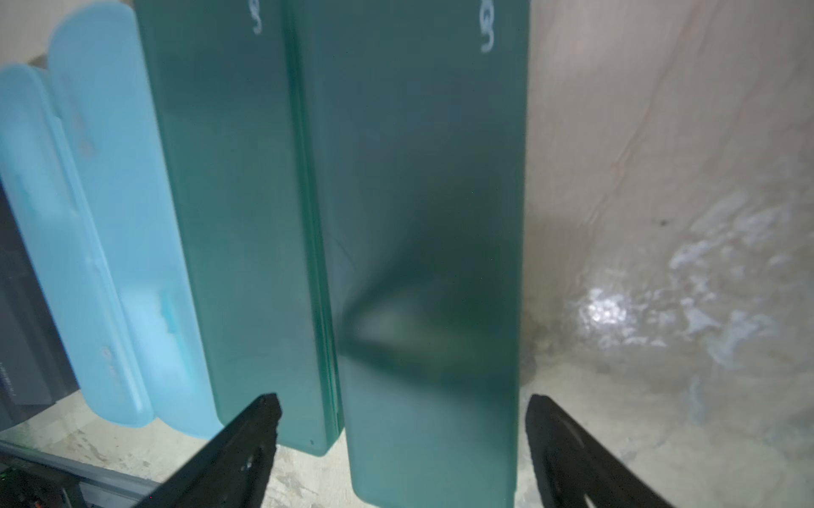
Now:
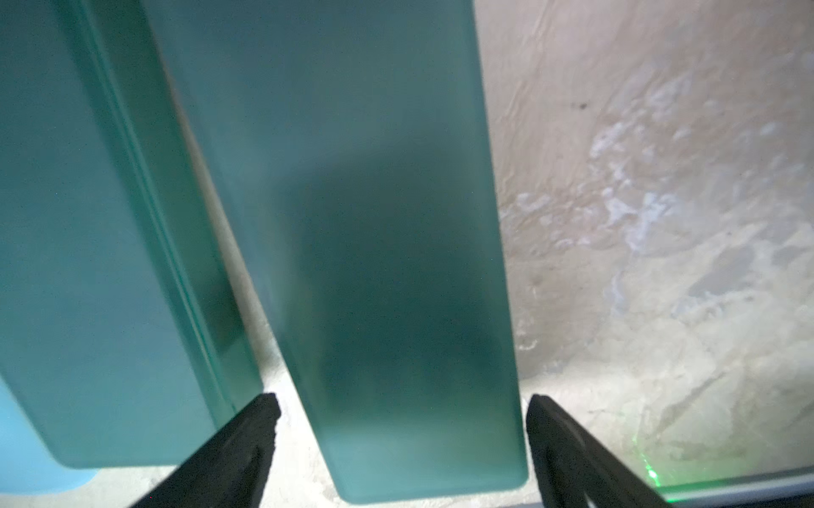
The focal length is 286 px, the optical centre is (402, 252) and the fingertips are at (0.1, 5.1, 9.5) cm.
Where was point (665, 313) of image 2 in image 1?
[758, 436]
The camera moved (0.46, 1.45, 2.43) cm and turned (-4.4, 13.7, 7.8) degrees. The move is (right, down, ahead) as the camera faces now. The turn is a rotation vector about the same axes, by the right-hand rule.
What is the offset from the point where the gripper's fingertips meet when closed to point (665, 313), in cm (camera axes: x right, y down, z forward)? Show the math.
In image 1: (758, 436)
Lens distortion: small
Without the rotation = (758, 436) rotated by (4.4, -13.7, -7.8) degrees = (628, 338)
Shift in x = 628 − 665 = -37 px
Pixels from centre = 628 − 402 = 226 px
Depth = (focal length × move right − pixels from centre × move ahead) ÷ shift = (286 × 0.46 − 226 × 2.43) ÷ (-37) = (131.56 − 549.18) ÷ (-37) = -417.62 ÷ (-37) = 11.3 cm
Right of the camera ≈ 10.4 cm
Down from the camera ≈ 2.2 cm
From the fingertips = (right, down, depth) − fingertips = (10.4, 2.2, 11.3) − (0.1, 5.1, 9.5) = (10.3, -2.9, 1.8) cm
Between the fingers? no
